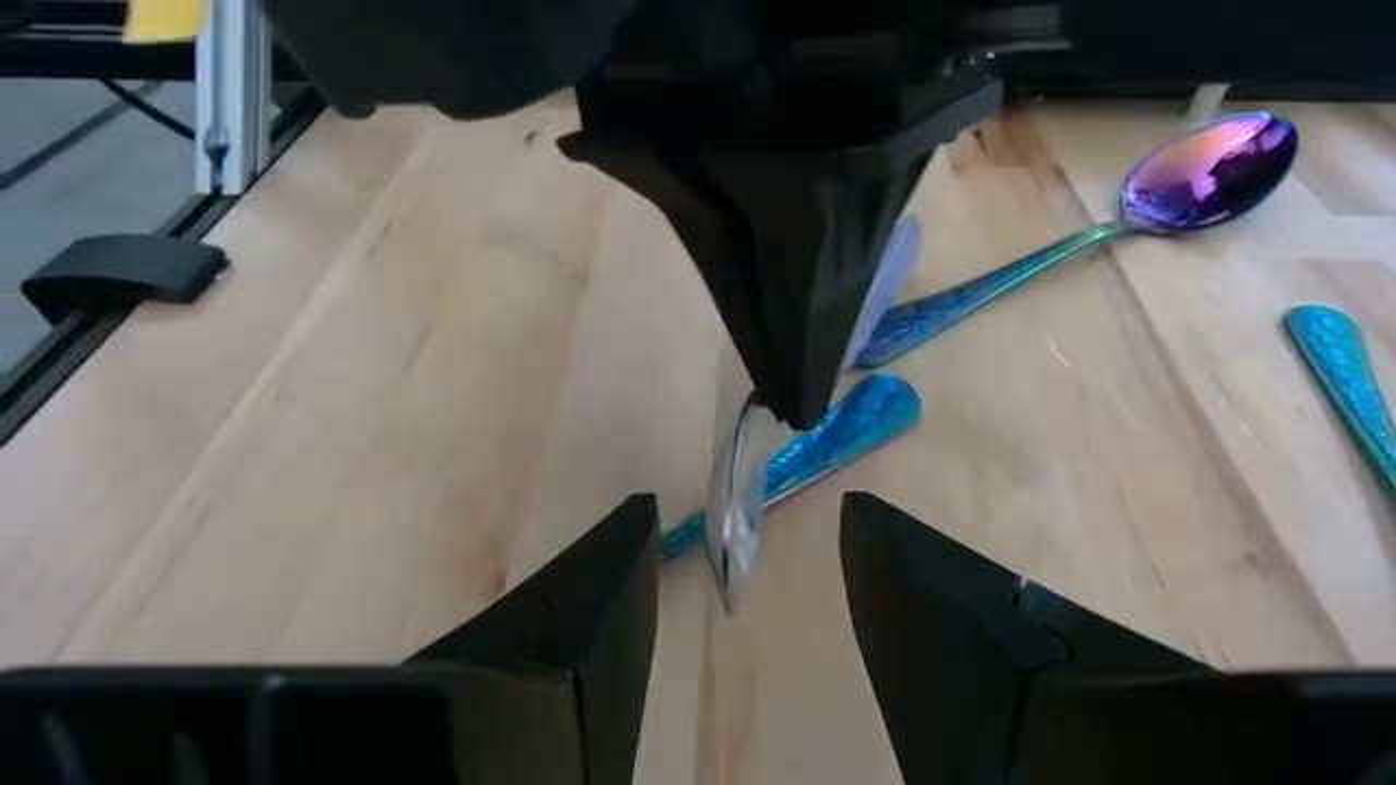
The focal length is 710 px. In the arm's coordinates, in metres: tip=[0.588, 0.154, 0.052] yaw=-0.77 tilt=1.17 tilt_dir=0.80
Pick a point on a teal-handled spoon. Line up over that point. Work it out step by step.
Teal-handled spoon: at (1209, 175)
Where the gripper would land: (747, 678)
Offset right in the picture ~ 0.174 m
Offset up in the picture ~ 0.170 m
Picture right, in the arm's axes = (cos(yaw), sin(yaw)) = (cos(-0.77), sin(-0.77)) = (0.718, -0.696)
Picture up, in the arm's axes = (-sin(yaw), cos(yaw)) = (0.696, 0.718)
Move = offset right * picture right + offset up * picture up = 0.174 * (0.718, -0.696) + 0.170 * (0.696, 0.718) = (0.243, 0.001) m
Goal = tip + move = (0.588, 0.154) + (0.243, 0.001) = (0.831, 0.155) m
Length of the move = sqrt(0.243**2 + 0.001**2) = 0.243 m
Lined up to begin with (within 0.02 m)? 0.243 >= 0.02, so no
